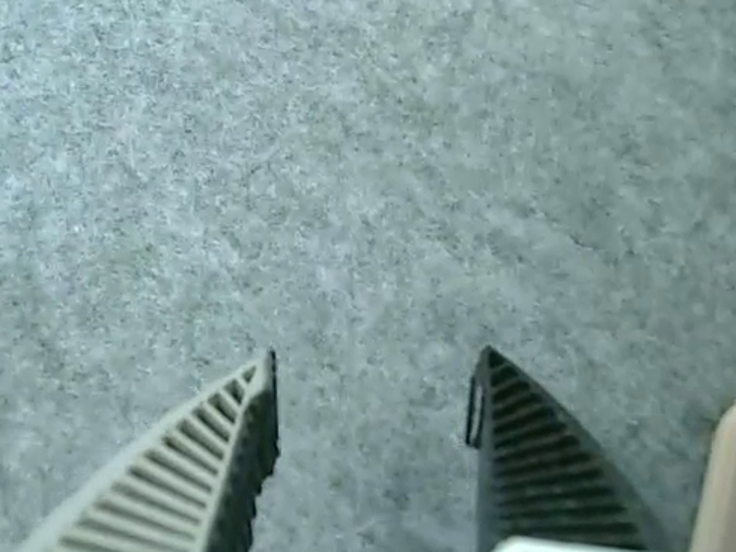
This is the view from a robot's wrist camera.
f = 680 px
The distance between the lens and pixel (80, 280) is 196 millimetres.
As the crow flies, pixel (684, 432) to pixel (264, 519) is 114 millimetres.
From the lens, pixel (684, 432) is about 188 millimetres away.
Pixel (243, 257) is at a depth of 201 millimetres.
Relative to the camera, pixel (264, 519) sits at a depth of 175 millimetres.
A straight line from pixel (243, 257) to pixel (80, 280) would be 47 millimetres long.
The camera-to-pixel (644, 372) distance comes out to 193 millimetres.
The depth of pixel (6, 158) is 210 millimetres.
